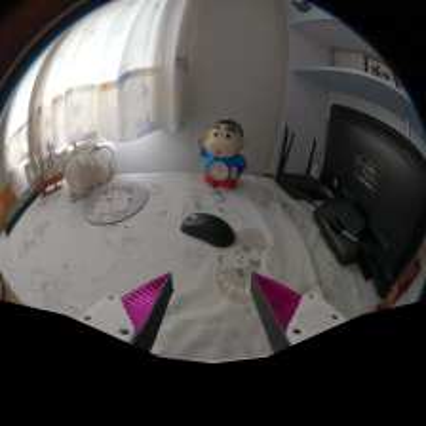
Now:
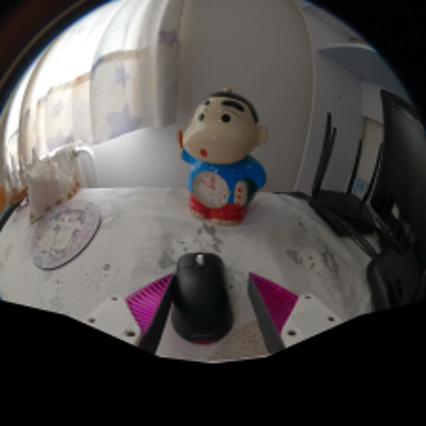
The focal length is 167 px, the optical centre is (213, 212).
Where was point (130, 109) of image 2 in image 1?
[150, 116]
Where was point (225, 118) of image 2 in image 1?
[228, 136]
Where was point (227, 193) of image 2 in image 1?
[227, 172]
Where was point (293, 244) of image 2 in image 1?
[264, 199]
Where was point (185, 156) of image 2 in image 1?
[203, 153]
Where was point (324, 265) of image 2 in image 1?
[282, 210]
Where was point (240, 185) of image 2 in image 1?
[234, 168]
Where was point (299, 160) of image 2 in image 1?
[272, 153]
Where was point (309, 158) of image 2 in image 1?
[279, 152]
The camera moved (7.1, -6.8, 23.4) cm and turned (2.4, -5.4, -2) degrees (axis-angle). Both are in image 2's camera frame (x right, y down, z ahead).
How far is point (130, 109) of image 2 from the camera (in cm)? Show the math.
In image 1: (150, 116)
Lens distortion: too large to triangulate
Depth: about 42.4 cm
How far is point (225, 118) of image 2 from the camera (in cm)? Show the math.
In image 1: (228, 136)
Lens distortion: too large to triangulate
Depth: about 18.9 cm
